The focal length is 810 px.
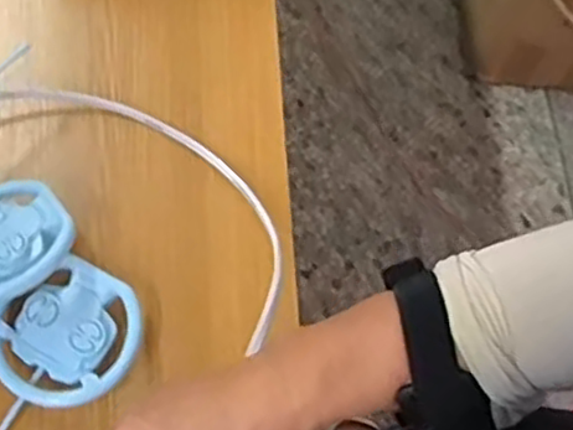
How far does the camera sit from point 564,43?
1.309 meters

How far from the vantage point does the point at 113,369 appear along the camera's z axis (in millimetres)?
536

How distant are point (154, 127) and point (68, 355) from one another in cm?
19.1

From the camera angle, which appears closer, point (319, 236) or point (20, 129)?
point (20, 129)

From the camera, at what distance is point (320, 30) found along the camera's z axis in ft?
4.905

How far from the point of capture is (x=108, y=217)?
1.984 feet

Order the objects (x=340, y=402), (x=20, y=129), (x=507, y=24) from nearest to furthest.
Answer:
(x=340, y=402) < (x=20, y=129) < (x=507, y=24)

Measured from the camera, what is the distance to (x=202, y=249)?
23.38 inches

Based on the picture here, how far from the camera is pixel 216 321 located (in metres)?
0.567

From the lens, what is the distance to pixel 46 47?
2.120ft

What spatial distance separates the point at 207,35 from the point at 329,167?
775 mm

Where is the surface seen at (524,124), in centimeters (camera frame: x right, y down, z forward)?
(41.2, -15.7, 145.6)

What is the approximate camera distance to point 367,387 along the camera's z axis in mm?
367

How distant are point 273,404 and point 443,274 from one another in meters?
0.100

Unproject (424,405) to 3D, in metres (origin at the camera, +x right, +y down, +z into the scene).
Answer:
(0.072, 0.099, 0.424)

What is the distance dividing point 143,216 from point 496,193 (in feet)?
3.111

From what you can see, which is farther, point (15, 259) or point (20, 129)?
point (20, 129)

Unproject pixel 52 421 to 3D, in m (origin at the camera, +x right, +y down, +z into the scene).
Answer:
(-0.160, 0.142, 0.543)

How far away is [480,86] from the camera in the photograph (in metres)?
1.474

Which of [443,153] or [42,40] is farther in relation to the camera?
[443,153]

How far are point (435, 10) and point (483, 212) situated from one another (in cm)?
38.9

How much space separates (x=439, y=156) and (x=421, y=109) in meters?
0.092

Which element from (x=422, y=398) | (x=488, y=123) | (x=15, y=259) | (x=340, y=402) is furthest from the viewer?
(x=488, y=123)
